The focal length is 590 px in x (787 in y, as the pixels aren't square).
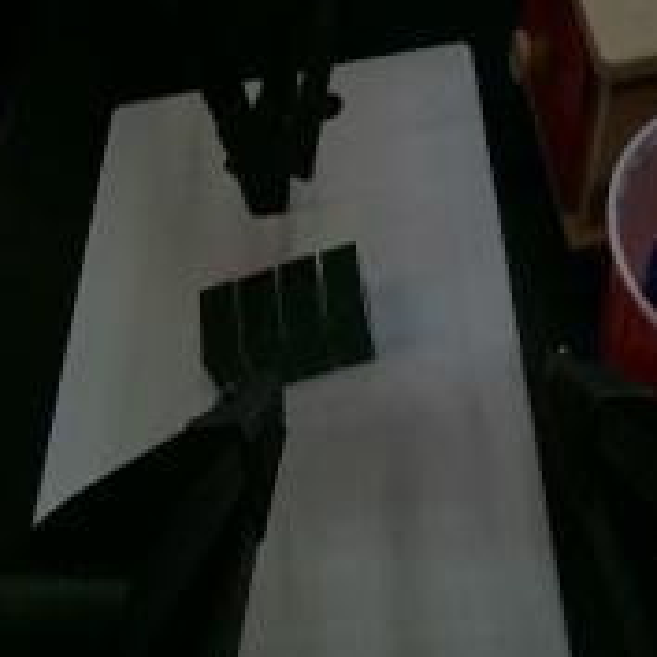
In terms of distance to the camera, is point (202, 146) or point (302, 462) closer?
point (302, 462)

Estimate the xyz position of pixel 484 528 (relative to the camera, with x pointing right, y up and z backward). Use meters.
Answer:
(0.073, -0.070, -0.267)

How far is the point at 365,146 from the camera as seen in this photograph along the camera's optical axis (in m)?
0.386

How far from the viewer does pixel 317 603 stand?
0.268 meters

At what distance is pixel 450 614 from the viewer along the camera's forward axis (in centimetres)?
25.4

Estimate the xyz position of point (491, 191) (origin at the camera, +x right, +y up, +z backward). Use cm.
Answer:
(10.1, 6.3, -35.1)

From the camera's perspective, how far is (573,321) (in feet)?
0.999

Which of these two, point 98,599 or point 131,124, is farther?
point 131,124

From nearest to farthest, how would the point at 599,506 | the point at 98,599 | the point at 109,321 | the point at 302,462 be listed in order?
1. the point at 98,599
2. the point at 599,506
3. the point at 302,462
4. the point at 109,321

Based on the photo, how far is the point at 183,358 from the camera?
0.341 metres

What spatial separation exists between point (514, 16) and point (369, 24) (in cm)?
10.9

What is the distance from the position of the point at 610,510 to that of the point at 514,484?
0.164 m

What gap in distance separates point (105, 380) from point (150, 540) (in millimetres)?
281

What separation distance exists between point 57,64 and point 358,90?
0.254 meters

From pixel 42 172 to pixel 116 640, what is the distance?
0.417 meters

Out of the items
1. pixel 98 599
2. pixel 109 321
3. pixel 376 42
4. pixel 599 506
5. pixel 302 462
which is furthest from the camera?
pixel 376 42

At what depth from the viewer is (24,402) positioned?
348 mm

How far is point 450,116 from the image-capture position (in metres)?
0.383

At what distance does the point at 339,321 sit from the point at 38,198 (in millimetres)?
253

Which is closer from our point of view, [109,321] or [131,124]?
[109,321]

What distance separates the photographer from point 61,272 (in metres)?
0.387

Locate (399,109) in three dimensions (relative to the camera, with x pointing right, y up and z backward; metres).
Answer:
(0.048, 0.112, -0.395)

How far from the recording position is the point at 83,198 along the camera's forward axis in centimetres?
41.5
